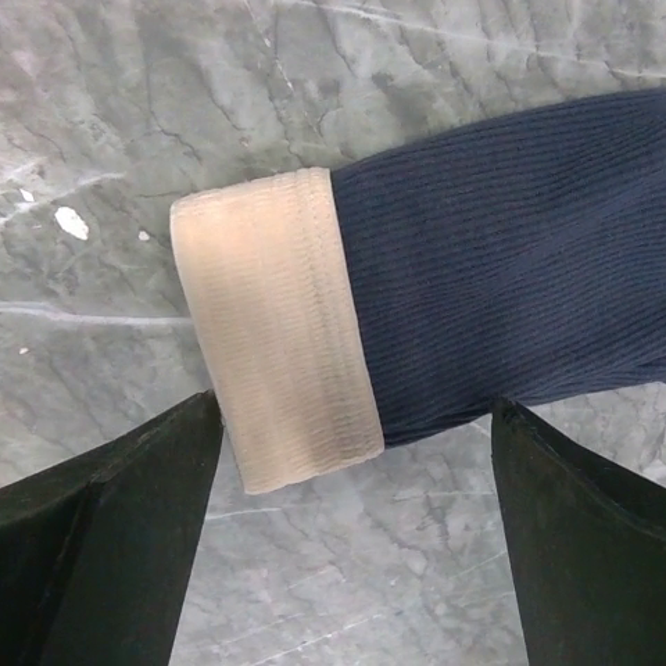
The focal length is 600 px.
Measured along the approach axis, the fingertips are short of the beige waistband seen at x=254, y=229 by 0.6 in.
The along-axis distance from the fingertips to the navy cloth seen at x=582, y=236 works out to 1.0 in.
